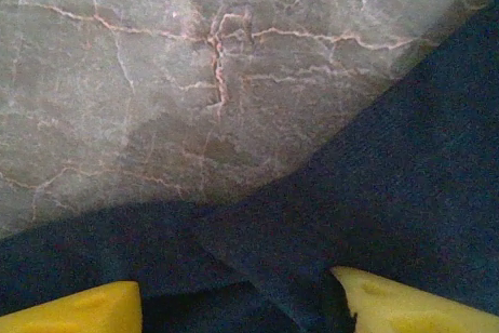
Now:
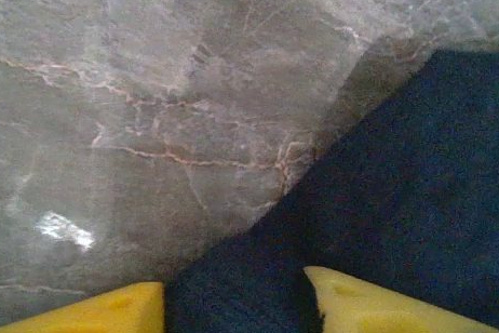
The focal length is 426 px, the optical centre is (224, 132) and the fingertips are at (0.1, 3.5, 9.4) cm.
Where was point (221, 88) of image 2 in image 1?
out of view
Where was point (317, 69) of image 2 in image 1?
out of view
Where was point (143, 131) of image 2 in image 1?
out of view
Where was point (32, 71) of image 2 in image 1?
out of view
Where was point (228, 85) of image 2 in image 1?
out of view
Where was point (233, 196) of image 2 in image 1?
[162, 71]
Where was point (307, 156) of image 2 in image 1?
[242, 31]
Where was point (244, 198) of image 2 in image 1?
[173, 75]
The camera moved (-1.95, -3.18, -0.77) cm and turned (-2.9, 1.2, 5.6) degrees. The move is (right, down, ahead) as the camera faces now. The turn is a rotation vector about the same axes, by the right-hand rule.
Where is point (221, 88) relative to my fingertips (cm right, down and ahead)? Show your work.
Match in image 1: out of view, so can't triangulate
Estimated depth ≈ 9.3 cm
Right of the camera = (x - centre x) · depth / focal length = (221 - 224) · 9.3 / 426 = -0.1 cm
Down from the camera = (y - centre y) · depth / focal length = (88 - 132) · 9.3 / 426 = -1.0 cm
From the fingertips = (right, down, depth) - fingertips = (-0.1, -1.0, 9.3) - (0.1, 3.5, 9.4) = (-0.2, -4.5, -0.1) cm
Between the fingers? no
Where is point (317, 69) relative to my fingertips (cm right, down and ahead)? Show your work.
Match in image 1: out of view, so can't triangulate
Estimated depth ≈ 9.2 cm
Right of the camera = (x - centre x) · depth / focal length = (317 - 224) · 9.2 / 426 = 2.0 cm
Down from the camera = (y - centre y) · depth / focal length = (69 - 132) · 9.2 / 426 = -1.4 cm
From the fingertips = (right, down, depth) - fingertips = (2.0, -1.4, 9.2) - (0.1, 3.5, 9.4) = (1.9, -4.9, -0.2) cm
Between the fingers? no
